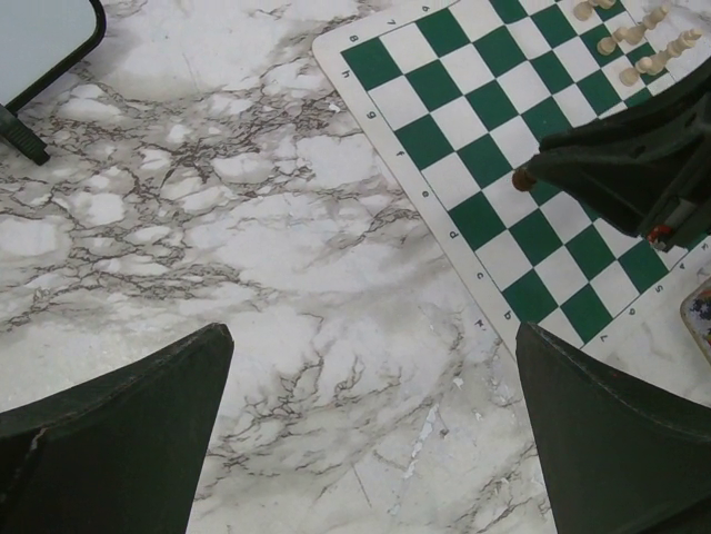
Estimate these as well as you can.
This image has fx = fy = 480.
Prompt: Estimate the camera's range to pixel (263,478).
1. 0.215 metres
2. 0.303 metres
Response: 2.

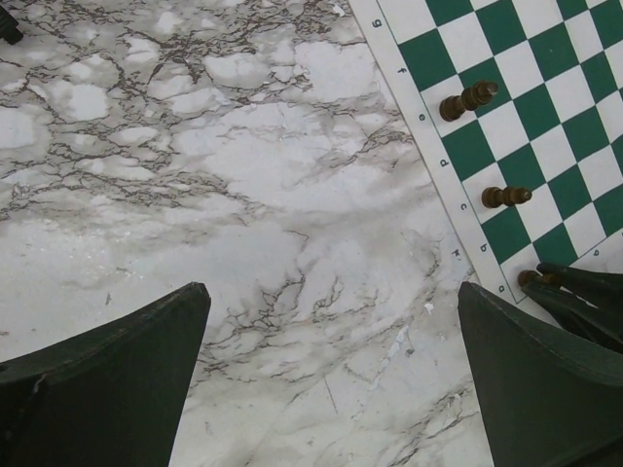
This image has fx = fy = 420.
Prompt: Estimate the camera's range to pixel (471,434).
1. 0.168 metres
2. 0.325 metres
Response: 2.

